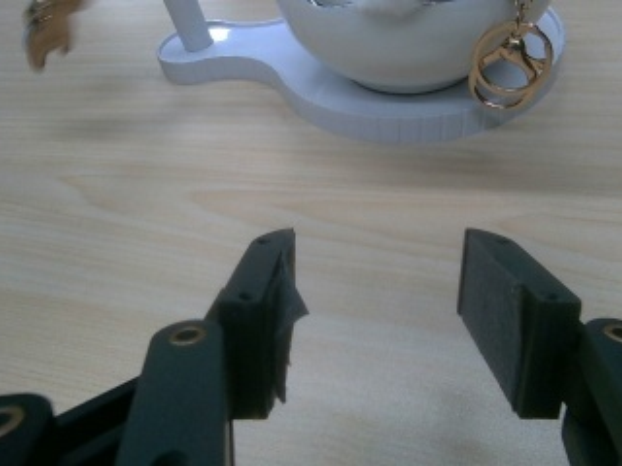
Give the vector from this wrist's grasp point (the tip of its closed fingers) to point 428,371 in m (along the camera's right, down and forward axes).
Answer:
(0.022, 0.039, 0.026)

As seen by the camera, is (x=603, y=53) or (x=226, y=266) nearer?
(x=226, y=266)

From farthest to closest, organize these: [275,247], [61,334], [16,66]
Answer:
[16,66] → [61,334] → [275,247]

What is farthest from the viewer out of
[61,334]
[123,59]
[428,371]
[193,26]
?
[123,59]

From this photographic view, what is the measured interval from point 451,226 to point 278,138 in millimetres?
107

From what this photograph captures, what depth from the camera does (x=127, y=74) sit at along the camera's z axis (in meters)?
0.311

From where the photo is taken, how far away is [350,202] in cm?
19.1

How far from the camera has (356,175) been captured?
20.1cm

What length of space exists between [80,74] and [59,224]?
0.161 m

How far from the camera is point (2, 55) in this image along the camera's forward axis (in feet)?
1.237

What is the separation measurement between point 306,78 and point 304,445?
184 millimetres

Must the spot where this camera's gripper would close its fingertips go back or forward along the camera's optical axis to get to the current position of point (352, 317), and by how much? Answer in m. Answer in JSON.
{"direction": "forward", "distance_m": 0.044}

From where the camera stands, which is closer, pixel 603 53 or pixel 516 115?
pixel 516 115

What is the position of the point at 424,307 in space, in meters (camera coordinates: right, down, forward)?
(0.042, 0.027, 0.152)

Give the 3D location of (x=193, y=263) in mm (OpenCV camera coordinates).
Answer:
(-50, 13, 187)

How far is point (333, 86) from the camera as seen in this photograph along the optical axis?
226 millimetres

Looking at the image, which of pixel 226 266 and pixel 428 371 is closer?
pixel 428 371

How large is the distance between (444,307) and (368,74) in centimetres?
11.1

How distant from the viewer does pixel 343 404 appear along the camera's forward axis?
0.136m

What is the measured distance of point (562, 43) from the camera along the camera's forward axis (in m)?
0.218

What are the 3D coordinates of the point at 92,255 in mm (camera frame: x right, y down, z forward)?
(-101, 10, 202)

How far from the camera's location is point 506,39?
0.158 metres

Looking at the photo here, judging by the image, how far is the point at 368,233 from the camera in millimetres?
178

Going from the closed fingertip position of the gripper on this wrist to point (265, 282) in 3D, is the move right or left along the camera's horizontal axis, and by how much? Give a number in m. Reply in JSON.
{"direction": "left", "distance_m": 0.025}

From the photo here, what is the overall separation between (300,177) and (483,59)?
96mm

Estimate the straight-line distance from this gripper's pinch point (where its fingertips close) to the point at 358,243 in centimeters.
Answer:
6.4

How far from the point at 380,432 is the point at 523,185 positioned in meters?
0.120
